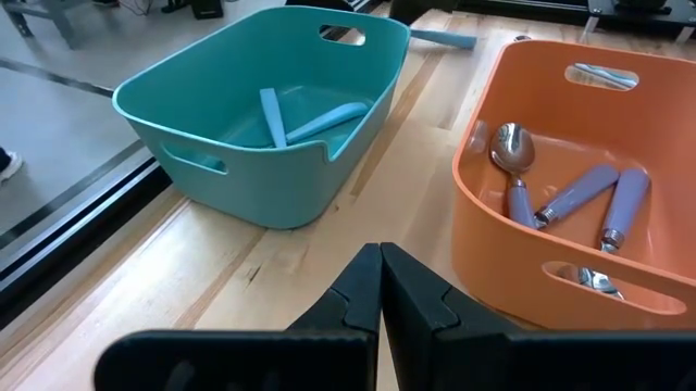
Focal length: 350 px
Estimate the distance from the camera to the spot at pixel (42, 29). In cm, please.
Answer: Close to 278.2 cm.
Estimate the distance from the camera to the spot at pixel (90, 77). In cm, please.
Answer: Close to 223.0 cm.
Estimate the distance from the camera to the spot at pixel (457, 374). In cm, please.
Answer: Close to 5.2 cm.
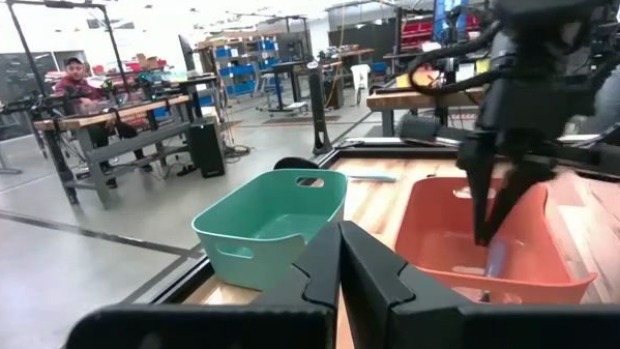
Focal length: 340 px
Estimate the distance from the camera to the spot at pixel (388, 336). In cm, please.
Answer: Close to 6.1 cm.
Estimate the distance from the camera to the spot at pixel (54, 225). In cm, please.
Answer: Close to 284.3 cm.
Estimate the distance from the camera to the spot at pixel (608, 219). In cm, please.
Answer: Close to 42.8 cm.
